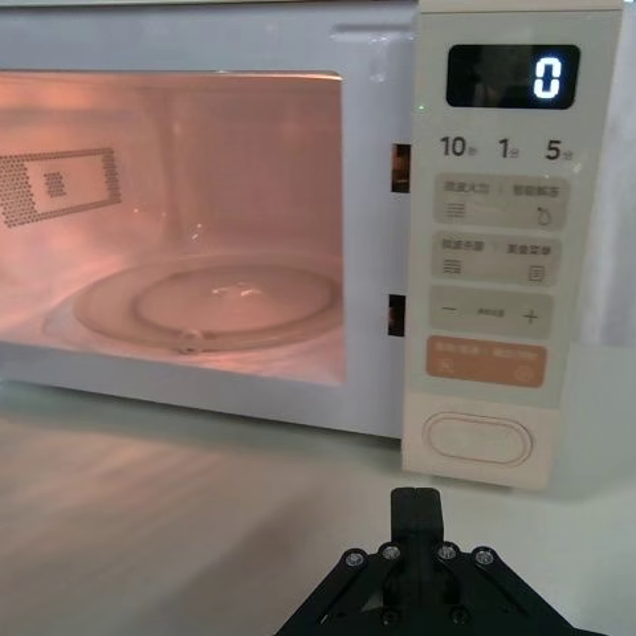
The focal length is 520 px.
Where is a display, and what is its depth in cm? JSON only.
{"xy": [490, 76], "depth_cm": 21.2}
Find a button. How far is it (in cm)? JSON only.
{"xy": [459, 436], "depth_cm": 28.0}
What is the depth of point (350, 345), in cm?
27.7
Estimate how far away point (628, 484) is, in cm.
31.3
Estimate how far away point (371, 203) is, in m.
0.244
